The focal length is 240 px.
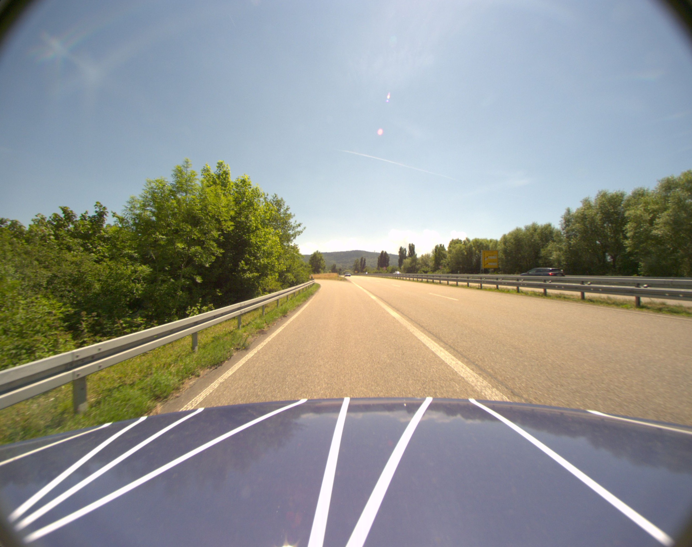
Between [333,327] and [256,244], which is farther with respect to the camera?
[256,244]

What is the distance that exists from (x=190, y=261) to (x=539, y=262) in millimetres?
48074

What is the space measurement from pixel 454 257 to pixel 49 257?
62.3 metres

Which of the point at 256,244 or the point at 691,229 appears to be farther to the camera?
the point at 691,229

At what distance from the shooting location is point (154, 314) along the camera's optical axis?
7517mm

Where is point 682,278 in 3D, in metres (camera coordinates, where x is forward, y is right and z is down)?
(17.69, 24.38, 0.20)

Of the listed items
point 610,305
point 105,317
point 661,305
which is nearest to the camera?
point 105,317

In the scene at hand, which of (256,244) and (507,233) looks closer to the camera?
(256,244)

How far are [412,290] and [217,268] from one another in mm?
14713

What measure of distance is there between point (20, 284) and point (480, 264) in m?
60.8

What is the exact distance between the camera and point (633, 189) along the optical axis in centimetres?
2641

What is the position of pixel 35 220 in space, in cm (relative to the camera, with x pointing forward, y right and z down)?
(818, -1051, -186)

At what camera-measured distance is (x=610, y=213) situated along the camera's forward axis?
1013 inches

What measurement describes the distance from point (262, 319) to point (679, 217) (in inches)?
1195

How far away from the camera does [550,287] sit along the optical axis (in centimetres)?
1223

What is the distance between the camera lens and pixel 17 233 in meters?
6.68

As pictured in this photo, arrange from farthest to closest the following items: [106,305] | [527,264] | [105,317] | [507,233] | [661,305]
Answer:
[507,233] > [527,264] > [661,305] > [106,305] > [105,317]

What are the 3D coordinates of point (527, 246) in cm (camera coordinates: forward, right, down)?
(3991, 2955, -495)

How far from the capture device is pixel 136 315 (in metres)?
7.27

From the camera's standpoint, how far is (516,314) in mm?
8591

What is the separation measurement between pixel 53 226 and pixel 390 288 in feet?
66.2

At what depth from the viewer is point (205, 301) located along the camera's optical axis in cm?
907

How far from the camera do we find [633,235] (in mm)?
21788
